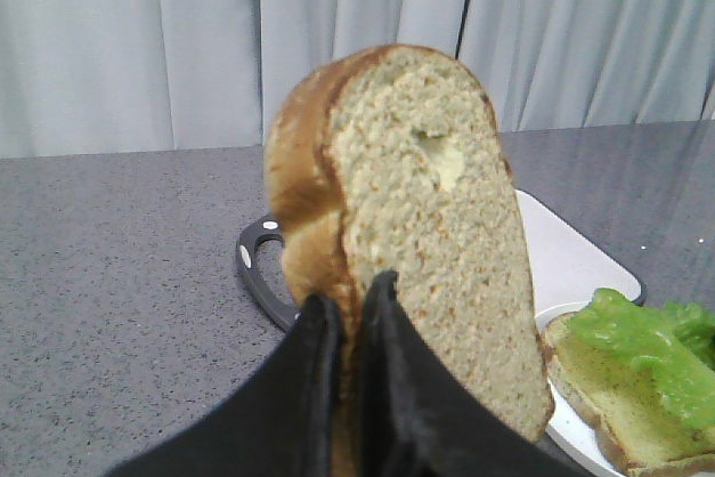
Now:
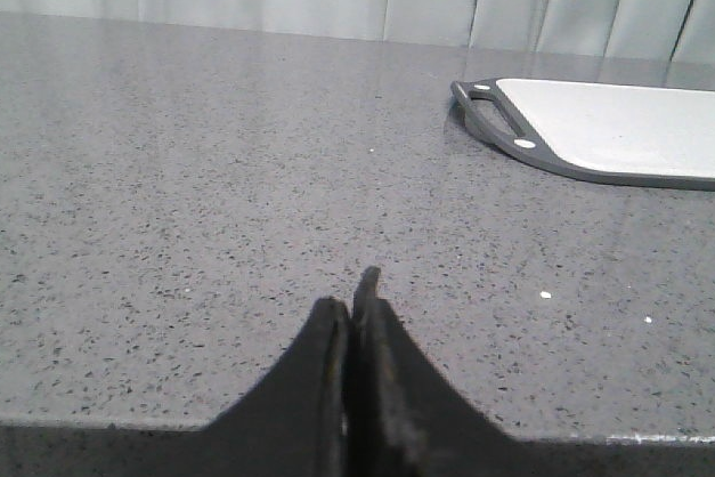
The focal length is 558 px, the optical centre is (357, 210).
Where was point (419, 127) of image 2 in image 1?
[206, 305]
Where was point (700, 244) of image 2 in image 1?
hidden
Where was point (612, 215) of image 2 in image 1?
hidden
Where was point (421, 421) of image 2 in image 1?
on the gripper
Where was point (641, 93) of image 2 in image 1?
hidden
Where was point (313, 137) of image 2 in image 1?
[91, 355]
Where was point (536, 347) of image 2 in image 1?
out of view
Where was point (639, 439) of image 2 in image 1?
out of view
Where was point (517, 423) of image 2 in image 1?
out of view
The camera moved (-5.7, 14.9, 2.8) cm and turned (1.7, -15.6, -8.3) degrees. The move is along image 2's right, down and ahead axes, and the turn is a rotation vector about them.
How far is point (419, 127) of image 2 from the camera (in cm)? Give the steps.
In image 1: (206, 305)
Lens distortion: small
Corrected for the turn = (206, 305) rotated by (-1.7, 15.6, 8.3) degrees = (348, 307)
Shift in y = 307 - 127 = 180 px
Pixels from centre = 307 - 210 = 97 px
Depth = (focal length × move down - pixels from centre × move ahead) / shift = (558 × 14.9 - 97 × 2.8) / 180 = (8314.2 - 271.6) / 180 = 8042.6 / 180 = 44.7 cm
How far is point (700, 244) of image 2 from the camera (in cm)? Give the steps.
In image 1: hidden, so can't triangulate
Depth by eye ≈ 31.1 cm
